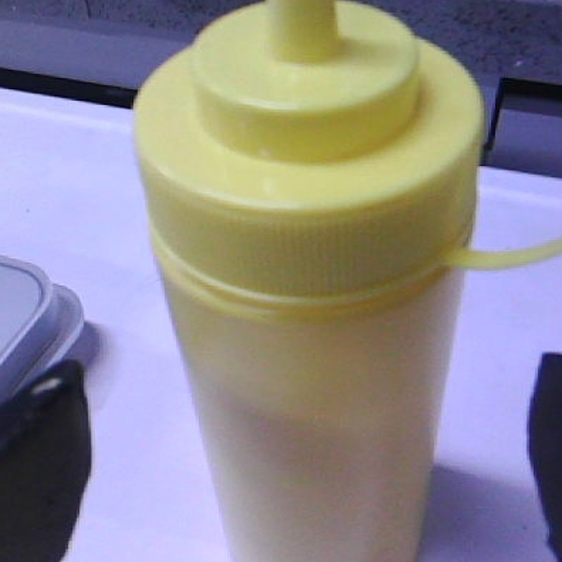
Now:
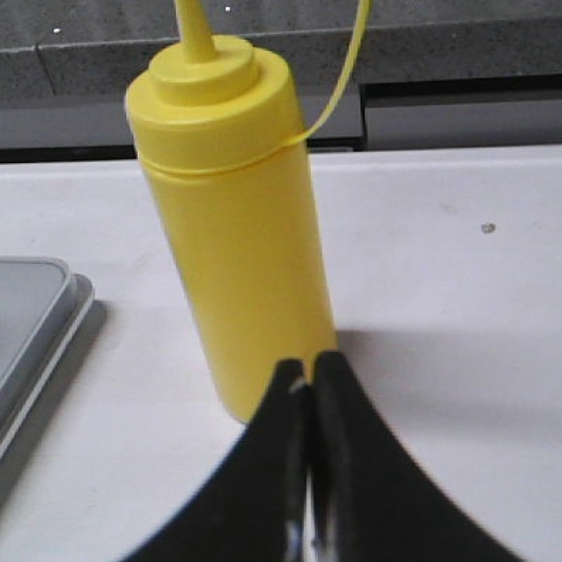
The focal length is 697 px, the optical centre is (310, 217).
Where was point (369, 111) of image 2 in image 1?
[505, 113]
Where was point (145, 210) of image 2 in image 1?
hidden
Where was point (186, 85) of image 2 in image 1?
[267, 116]
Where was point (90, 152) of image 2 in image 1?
[127, 96]
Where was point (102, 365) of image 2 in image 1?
hidden
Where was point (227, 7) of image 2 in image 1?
out of view
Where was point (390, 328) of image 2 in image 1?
[505, 478]
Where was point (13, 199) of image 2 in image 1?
[18, 143]
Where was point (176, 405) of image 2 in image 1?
[164, 540]
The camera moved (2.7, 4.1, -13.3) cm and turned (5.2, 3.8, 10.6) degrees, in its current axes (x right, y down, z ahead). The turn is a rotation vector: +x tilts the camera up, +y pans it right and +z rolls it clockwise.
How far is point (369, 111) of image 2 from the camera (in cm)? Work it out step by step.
In image 1: (505, 113)
Lens distortion: small
Corrected for the turn = (505, 113) rotated by (-5.2, -3.8, -10.6) degrees = (438, 149)
Disparity in x = 438 - 369 = 69 px
Pixels from centre = 438 - 310 = 128 px
Depth = (focal length * move right - pixels from centre * move ahead) / disparity = (697 * 2.7 - 128 * (-13.3)) / 69 = (1881.9 - (-1702.4)) / 69 = 3584.3 / 69 = 51.9 cm
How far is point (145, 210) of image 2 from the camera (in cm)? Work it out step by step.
In image 1: hidden, so can't triangulate
Estimated depth: about 49.3 cm
